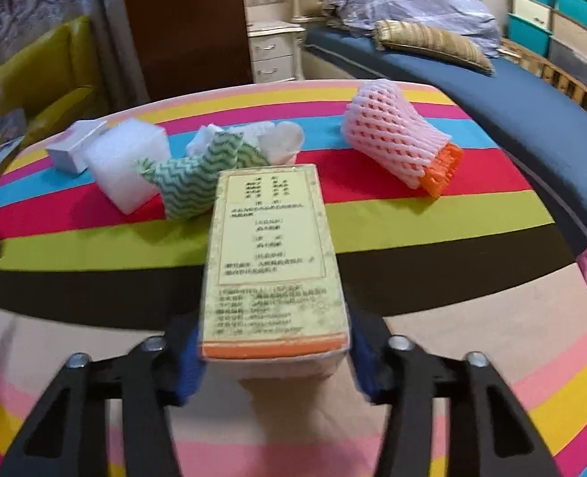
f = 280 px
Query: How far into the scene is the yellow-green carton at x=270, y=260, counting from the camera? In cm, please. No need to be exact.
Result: I'd estimate 11 centimeters.
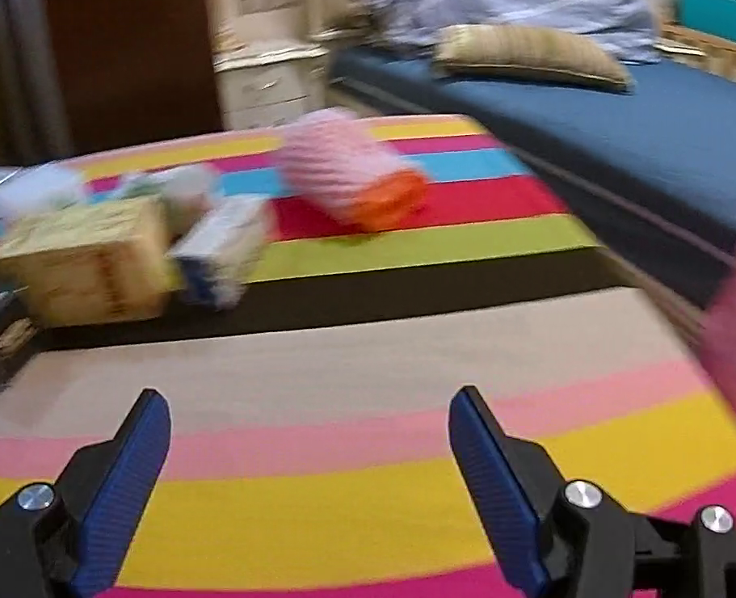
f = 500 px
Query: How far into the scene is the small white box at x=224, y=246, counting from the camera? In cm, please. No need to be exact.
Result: I'd estimate 25 centimeters.
